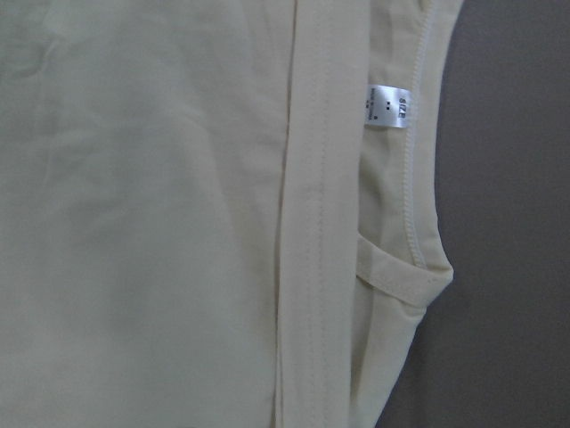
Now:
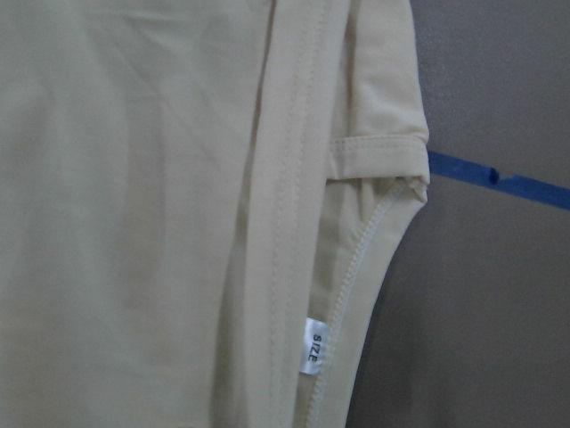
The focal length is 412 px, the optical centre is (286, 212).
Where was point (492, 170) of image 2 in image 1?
out of view
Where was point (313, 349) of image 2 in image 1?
[401, 108]
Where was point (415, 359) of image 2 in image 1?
[484, 109]
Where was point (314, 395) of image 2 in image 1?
[407, 143]
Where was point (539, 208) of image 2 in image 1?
out of view
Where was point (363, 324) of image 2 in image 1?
[438, 85]
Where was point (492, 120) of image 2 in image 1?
out of view
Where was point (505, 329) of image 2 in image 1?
[558, 75]
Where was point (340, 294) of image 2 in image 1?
[416, 65]
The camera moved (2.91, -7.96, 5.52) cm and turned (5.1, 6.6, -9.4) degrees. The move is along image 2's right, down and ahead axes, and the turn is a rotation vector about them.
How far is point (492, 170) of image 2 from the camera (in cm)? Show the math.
Match in image 1: out of view, so can't triangulate
Depth ≈ 18.8 cm
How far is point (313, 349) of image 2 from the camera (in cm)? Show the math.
Match in image 1: (401, 108)
Lens distortion: small
With the camera's turn undone = (401, 108) rotated by (-5.1, -6.6, 9.4) degrees = (362, 164)
Shift in y = 164 - 349 = -185 px
Pixels from centre = 164 - 212 = -48 px
Depth = (focal length * move down - pixels from centre * move ahead) / shift = (412 * (-7.96) - (-48) * 5.52) / (-185) = (-3279.52 - (-264.96)) / (-185) = -3014.56 / (-185) = 16.3 cm
